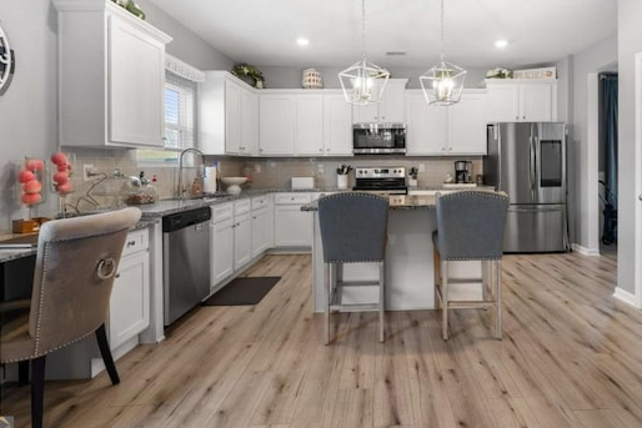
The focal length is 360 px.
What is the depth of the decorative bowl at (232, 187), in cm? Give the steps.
Edges: (220, 179), (247, 179)
Real span ≈ 34.8 cm
Span in the image = 247 - 220 = 27 px
Distance = focal length · real span / span in the image = 360 · 34.8 / 27 = 464.0 cm
